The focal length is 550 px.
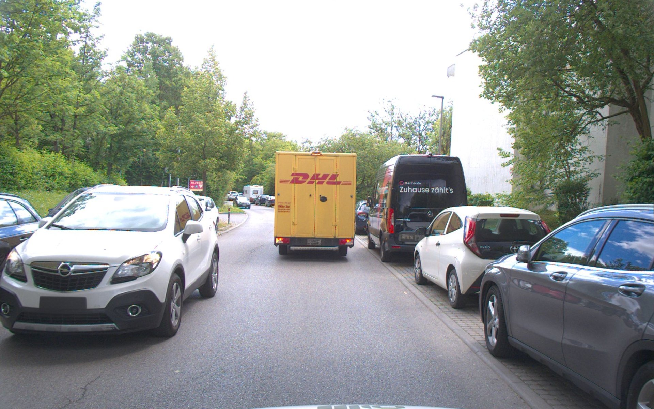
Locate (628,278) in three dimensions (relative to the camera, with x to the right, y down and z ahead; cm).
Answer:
(190, 47, 352)

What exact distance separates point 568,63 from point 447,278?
6.09 meters

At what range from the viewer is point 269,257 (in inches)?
576

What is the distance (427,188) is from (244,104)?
15944mm

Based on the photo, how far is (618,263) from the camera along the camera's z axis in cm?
377

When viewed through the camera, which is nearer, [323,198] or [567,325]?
[567,325]

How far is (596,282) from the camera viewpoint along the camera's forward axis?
12.1 feet

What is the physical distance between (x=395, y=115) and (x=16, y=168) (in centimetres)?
4806

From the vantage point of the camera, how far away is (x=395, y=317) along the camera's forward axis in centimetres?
746

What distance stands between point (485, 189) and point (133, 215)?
740 inches

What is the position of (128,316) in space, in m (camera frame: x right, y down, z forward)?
(-2.09, 1.12, 5.65)

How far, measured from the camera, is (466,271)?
7733 millimetres

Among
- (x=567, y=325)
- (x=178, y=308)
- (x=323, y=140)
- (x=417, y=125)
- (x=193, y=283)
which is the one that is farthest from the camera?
(x=417, y=125)

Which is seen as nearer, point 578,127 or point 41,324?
point 41,324

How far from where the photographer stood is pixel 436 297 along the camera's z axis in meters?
9.01

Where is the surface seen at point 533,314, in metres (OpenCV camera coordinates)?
(1.74, 0.93, 4.74)

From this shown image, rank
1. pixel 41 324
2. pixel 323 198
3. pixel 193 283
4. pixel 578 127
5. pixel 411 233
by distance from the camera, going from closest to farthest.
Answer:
1. pixel 41 324
2. pixel 193 283
3. pixel 411 233
4. pixel 323 198
5. pixel 578 127

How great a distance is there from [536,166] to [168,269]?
15380 mm

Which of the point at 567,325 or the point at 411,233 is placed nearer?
the point at 567,325

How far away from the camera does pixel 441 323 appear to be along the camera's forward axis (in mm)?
7169

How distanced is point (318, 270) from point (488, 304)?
21.8 ft

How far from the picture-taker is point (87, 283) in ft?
18.4

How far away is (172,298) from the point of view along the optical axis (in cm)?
596
